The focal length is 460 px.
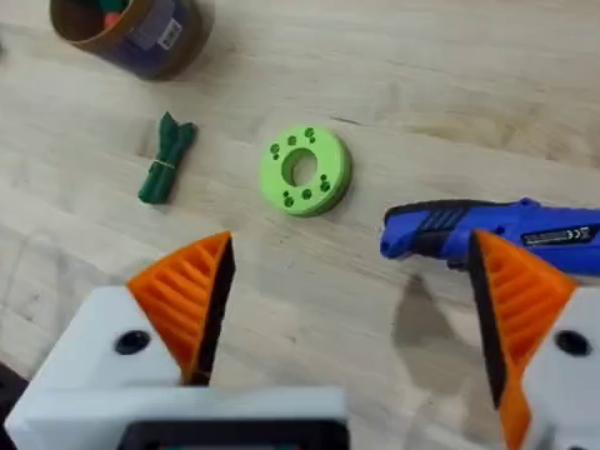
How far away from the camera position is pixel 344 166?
413 mm

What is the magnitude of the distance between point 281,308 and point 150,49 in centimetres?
31.4

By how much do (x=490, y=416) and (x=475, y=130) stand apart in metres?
0.231

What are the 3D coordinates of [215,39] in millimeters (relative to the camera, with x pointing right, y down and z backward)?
(-97, -217, -540)

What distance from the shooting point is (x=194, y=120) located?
1.734ft

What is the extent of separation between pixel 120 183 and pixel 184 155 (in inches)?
3.69

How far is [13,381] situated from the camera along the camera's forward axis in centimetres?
56.1

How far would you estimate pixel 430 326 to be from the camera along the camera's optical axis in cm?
36.8

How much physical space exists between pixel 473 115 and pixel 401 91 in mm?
72

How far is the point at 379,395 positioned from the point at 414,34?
330mm

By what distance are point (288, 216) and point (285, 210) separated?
0.022 m

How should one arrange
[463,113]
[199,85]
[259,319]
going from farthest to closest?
[199,85], [259,319], [463,113]

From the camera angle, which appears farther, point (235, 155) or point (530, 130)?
point (235, 155)

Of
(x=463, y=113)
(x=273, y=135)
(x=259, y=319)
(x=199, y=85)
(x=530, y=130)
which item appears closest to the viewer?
(x=530, y=130)

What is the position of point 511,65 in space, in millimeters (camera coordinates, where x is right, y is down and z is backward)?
(182, -138, -378)

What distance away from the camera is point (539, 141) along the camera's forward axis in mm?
356

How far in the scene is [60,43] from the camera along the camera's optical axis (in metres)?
0.670

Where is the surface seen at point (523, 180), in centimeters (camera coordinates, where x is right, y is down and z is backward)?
(18.1, -3.6, -35.7)

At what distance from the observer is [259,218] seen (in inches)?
18.25

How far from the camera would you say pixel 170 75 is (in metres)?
0.560

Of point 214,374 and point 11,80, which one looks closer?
point 214,374

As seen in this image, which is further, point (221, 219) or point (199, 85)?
point (199, 85)

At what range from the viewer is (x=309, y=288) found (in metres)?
0.424
